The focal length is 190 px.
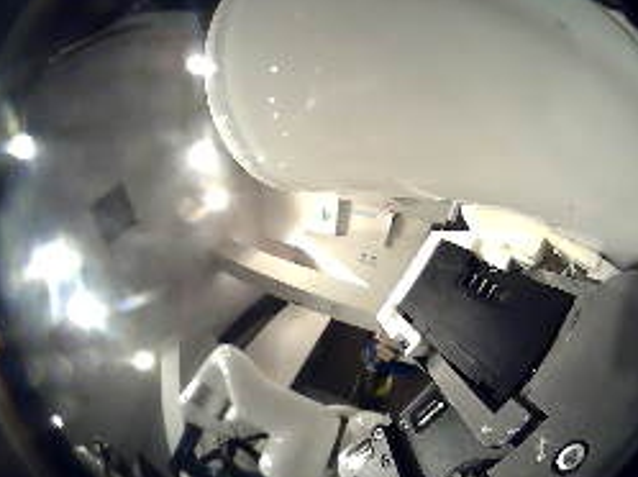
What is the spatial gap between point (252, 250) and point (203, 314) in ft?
5.516

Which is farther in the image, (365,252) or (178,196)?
(365,252)

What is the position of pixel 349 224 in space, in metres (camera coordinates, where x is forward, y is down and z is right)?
(3.478, -0.254, 0.545)

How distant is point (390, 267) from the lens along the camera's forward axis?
3.247 meters

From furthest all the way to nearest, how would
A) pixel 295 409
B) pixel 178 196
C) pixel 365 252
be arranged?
pixel 365 252, pixel 178 196, pixel 295 409

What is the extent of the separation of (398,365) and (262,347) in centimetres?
275.9

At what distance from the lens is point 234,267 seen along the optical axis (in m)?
3.526

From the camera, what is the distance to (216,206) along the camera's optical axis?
3.293 meters

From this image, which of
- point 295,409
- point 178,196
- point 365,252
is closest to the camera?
point 295,409

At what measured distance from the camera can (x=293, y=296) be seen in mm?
3151

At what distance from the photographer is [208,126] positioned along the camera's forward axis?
8.582 feet

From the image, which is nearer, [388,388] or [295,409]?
[295,409]

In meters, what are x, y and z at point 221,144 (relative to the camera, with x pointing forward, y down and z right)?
(2.934, -1.517, -1.665)

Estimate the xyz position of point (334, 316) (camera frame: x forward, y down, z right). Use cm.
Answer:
(294.2, 122.3, 21.3)

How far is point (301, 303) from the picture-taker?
314.9cm

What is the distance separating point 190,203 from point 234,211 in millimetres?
911

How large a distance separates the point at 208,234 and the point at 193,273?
732mm

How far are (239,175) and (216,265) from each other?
173.7cm

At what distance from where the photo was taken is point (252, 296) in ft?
15.344

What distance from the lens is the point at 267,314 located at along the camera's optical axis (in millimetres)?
4490

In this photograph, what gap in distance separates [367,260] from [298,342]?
90.27 inches

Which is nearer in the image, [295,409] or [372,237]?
[295,409]

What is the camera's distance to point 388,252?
3.404 m
